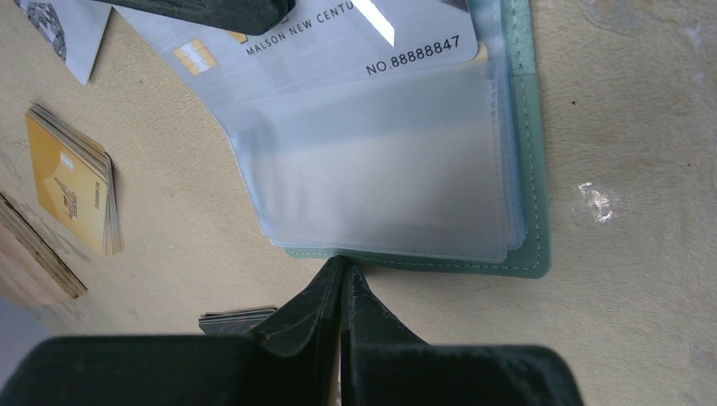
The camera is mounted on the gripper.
Measured from the camera, the silver-grey plastic credit card at (338, 42) is 9.1 centimetres away.
Looking at the spot at pixel (477, 180) and the spot at pixel (371, 270), the camera sits closer to the spot at pixel (477, 180).
The estimated depth of the teal-green fold-over card holder at (531, 170) from the camera is 9.4 centimetres.
The vector from the teal-green fold-over card holder at (531, 170) to the silver-grey plastic credit card at (338, 42) has a length of 5.9 centimetres.
Relative to the camera, the spot at pixel (670, 77) sits at a depth of 7.6 centimetres.
The estimated depth of the spot at pixel (652, 178) from the camera is 8.7 centimetres.
As the crow flies, the spot at pixel (477, 180) to the spot at pixel (670, 77) is 4.5 centimetres.
The spot at pixel (533, 51) is at a depth of 8.3 centimetres.
